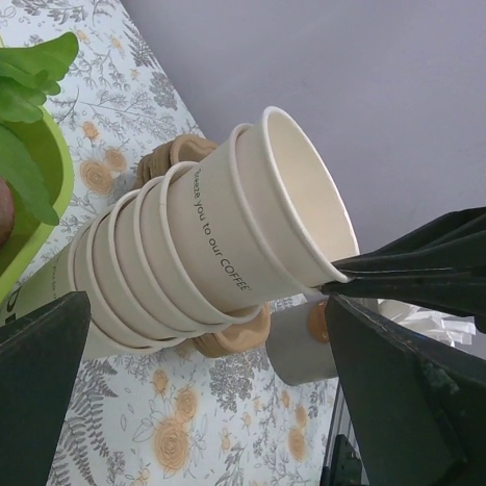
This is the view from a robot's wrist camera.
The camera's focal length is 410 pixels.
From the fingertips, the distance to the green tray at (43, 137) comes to 0.204 m.
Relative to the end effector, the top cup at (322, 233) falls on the right.
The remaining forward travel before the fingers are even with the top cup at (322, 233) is 0.066 m.
